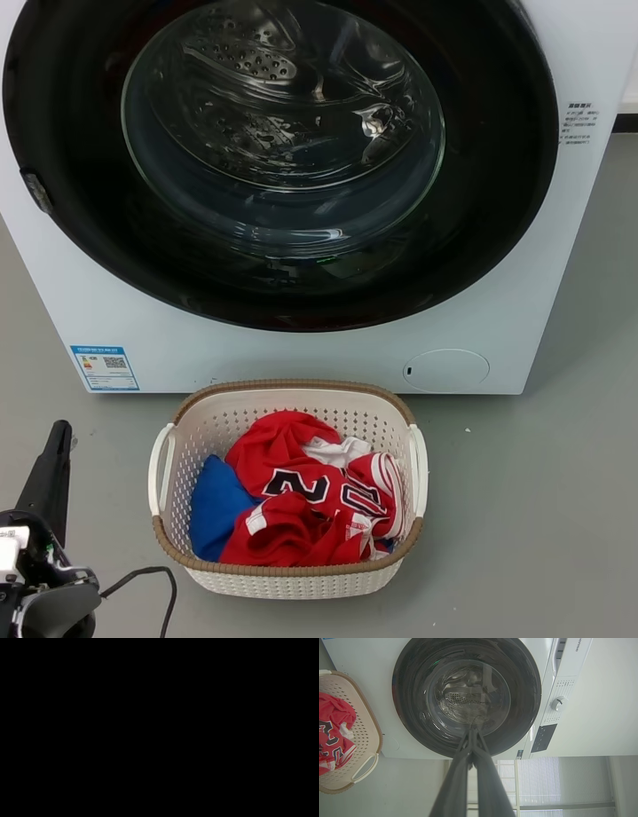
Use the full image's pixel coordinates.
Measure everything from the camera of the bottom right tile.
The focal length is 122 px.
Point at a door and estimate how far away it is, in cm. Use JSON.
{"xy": [413, 712], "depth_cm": 42.9}
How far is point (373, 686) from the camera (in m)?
0.418
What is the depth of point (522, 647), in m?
0.329
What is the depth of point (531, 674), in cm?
36.0
